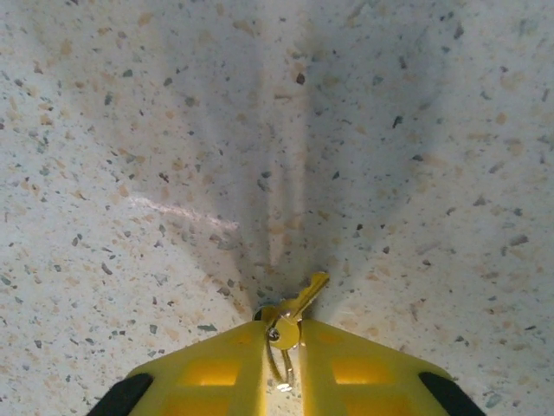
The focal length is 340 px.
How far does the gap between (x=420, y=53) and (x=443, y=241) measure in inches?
1.60

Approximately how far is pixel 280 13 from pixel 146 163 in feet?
0.152

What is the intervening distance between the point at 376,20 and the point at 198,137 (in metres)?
0.045

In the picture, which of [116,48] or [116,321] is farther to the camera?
[116,321]

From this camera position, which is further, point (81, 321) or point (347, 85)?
point (81, 321)

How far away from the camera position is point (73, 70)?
8.0 cm

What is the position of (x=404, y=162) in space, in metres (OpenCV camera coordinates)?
(0.027, -0.011, 0.073)

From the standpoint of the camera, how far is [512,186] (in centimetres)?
7.0

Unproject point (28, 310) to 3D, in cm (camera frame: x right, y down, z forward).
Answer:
(-8.2, 3.3, 11.1)

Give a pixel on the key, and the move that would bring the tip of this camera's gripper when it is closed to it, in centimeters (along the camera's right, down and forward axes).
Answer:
[303,299], offset (0.5, -1.2, -0.5)

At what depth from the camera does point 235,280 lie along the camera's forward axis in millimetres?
91

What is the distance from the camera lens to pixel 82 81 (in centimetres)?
8.0

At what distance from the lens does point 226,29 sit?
2.77 inches

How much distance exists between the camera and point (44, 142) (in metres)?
0.088

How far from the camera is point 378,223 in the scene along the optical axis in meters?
0.078

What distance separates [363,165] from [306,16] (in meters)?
0.032

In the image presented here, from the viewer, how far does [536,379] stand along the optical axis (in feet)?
0.276
